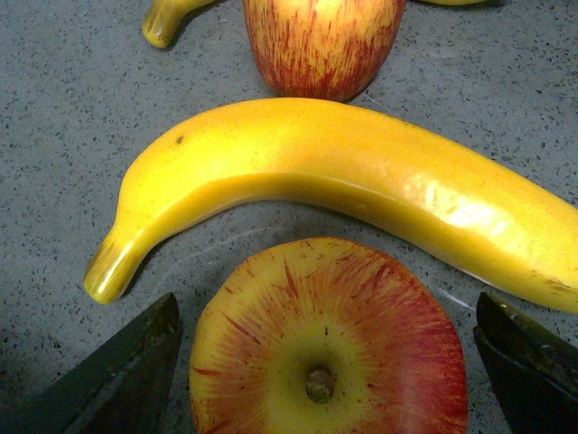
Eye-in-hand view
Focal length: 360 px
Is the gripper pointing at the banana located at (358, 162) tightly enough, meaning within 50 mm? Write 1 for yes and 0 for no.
1
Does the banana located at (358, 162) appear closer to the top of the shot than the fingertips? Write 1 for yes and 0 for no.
1.
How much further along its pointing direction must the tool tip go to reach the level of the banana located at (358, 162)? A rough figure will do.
42 mm ahead.
